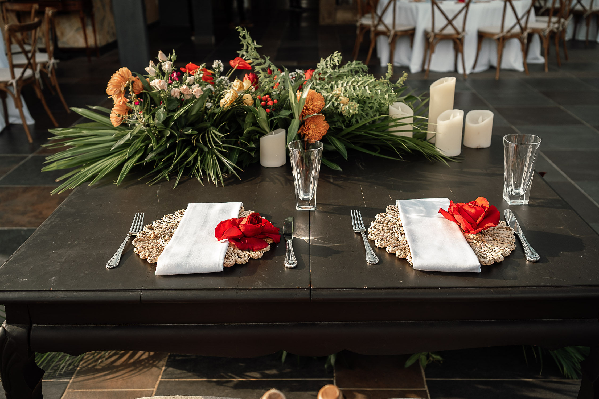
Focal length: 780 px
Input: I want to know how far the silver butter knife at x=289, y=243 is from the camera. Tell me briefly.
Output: 4.7 ft from the camera.
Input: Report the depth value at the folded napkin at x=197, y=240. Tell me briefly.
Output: Looks like 4.7 ft.
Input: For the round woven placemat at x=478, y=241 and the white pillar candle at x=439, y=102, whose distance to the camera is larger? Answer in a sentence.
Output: The white pillar candle is farther.
